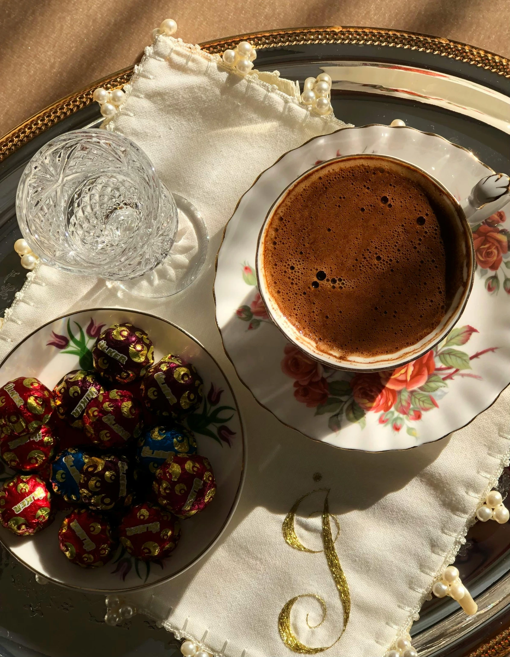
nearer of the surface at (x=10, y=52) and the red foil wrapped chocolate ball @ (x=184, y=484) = The red foil wrapped chocolate ball @ (x=184, y=484).
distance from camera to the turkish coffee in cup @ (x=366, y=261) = 0.278 m.
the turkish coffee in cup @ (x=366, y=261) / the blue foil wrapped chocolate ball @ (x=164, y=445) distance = 0.088 m.
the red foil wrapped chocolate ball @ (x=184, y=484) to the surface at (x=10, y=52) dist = 0.190 m.
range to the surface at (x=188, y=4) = 0.342 m.
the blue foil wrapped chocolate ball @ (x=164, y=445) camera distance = 0.288 m.
